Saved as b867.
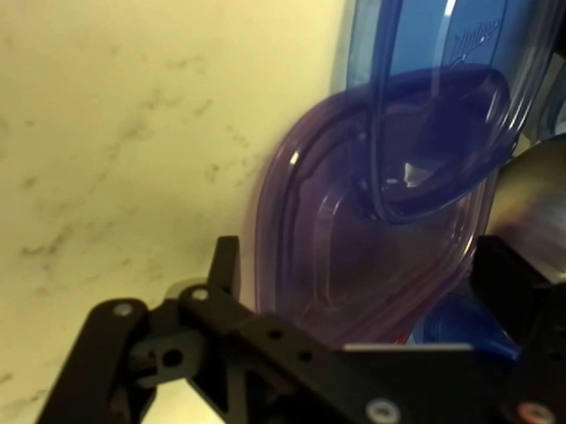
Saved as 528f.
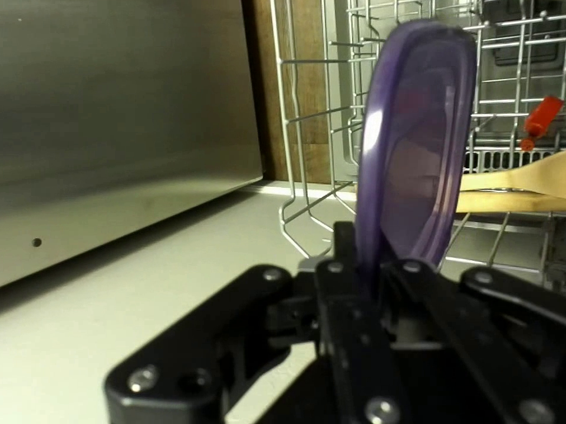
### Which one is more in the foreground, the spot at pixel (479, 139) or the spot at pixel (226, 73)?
The spot at pixel (479, 139)

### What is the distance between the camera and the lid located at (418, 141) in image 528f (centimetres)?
19.6 centimeters

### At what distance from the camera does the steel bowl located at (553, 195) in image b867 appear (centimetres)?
31.7 centimeters

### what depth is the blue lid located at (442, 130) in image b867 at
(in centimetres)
23.3 centimeters

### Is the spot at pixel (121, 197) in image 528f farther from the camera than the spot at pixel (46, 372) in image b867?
Yes

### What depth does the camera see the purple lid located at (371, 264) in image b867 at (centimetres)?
24.2 centimeters

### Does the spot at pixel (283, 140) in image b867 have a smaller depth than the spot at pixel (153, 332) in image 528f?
Yes

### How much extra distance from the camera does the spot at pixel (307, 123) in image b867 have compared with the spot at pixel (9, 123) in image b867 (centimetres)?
6.8 centimeters

